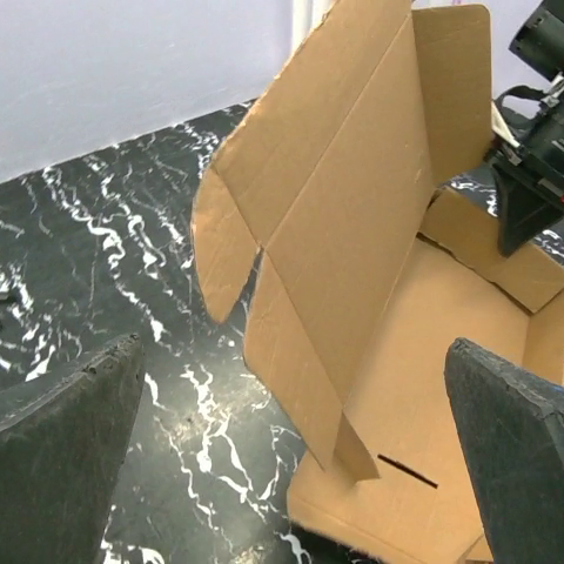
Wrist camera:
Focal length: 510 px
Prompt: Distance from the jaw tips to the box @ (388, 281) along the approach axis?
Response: About 198 millimeters.

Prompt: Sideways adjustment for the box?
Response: Right 76 millimeters.

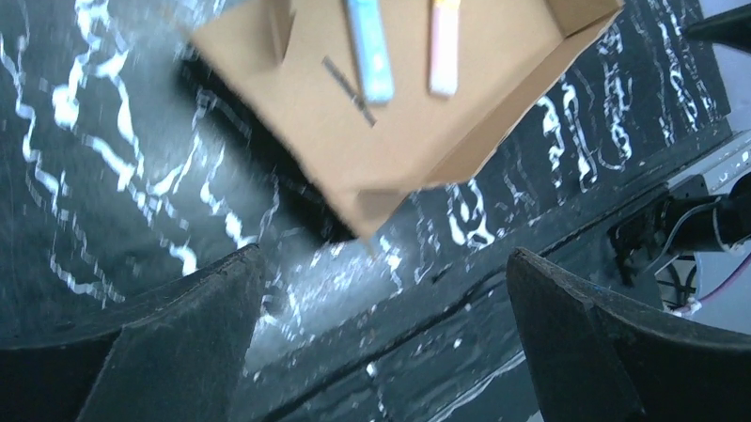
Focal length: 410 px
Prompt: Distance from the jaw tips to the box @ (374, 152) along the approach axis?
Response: About 146 millimeters.

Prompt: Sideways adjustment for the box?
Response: Left 10 millimeters.

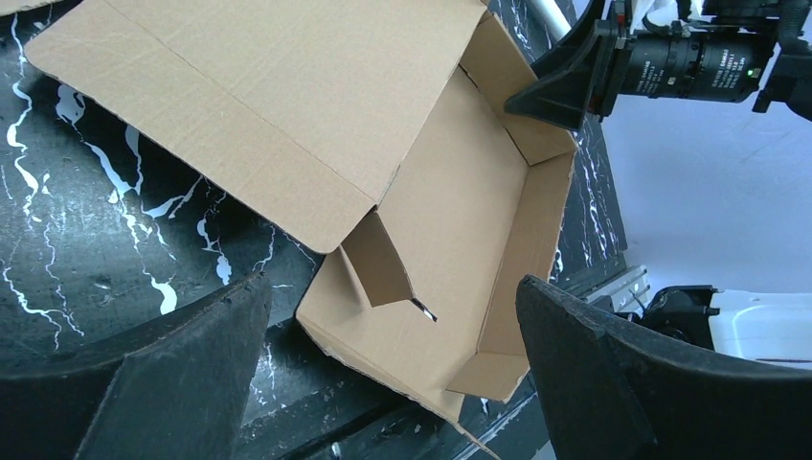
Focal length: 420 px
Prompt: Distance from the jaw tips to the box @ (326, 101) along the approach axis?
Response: About 143 millimeters.

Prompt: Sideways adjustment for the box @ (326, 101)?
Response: Left 42 millimeters.

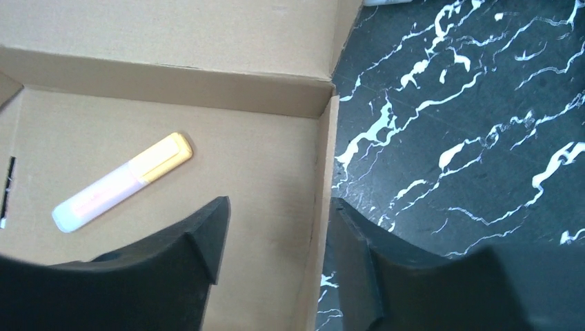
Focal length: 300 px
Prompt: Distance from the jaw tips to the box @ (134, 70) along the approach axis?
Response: About 96 millimeters.

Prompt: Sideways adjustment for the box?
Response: Left 96 millimeters.

